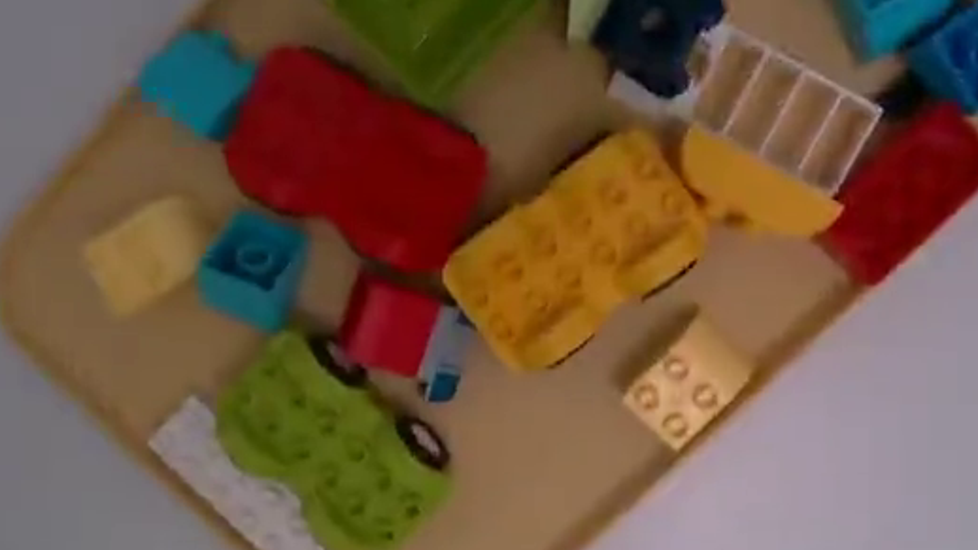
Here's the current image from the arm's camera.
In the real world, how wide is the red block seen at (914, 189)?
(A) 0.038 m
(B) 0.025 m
(A)
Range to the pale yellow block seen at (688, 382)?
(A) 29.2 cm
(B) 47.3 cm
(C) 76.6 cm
(A)
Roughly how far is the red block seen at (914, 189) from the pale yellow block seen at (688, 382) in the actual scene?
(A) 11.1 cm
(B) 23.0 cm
(A)
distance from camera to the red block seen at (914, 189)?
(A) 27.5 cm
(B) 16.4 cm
(A)
